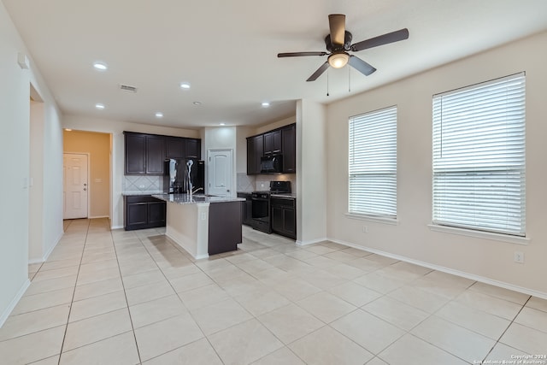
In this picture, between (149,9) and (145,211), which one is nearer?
(149,9)

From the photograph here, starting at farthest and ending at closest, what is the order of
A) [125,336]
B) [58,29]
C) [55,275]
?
[55,275] > [58,29] > [125,336]

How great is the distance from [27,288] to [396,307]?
392cm

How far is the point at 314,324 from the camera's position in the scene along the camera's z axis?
2.13 meters

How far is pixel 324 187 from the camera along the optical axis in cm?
495

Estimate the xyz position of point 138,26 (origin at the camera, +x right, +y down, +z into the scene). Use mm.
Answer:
(-1319, -1523, 2424)

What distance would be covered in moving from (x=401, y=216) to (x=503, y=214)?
118 cm

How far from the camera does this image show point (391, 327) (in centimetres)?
209

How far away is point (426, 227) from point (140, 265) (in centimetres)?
409

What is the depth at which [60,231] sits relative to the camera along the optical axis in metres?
5.24

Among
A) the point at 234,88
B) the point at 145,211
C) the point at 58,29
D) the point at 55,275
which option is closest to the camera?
the point at 58,29

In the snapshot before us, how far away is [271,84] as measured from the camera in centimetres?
390

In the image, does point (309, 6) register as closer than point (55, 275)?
Yes

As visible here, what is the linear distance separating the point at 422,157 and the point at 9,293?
16.0ft

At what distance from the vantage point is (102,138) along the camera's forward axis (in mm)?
8023

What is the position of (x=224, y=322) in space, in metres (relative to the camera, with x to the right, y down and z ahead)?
(-0.42, 1.21, 2.15)

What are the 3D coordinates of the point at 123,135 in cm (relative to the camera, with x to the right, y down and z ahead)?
(-376, -118, 624)

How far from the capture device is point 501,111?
286 cm

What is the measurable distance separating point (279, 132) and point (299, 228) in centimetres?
229

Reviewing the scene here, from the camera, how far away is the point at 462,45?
110 inches

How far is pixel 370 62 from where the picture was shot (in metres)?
3.18

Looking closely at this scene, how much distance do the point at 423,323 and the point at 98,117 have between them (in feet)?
23.7

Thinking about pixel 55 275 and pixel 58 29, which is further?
pixel 55 275
